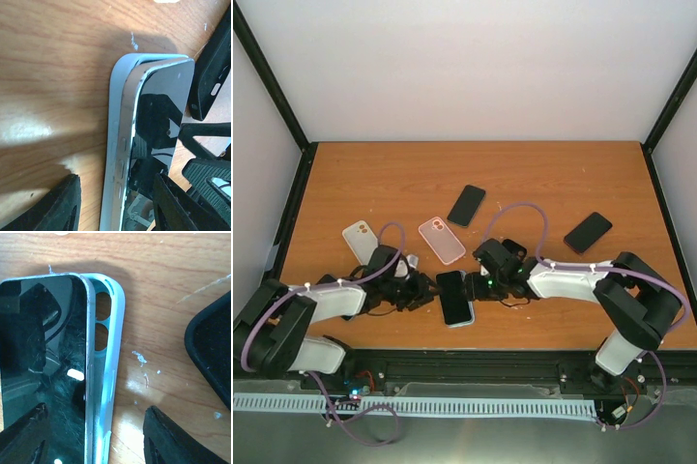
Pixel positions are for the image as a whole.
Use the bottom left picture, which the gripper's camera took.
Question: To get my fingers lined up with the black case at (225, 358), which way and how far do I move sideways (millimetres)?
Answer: Right 51 millimetres.

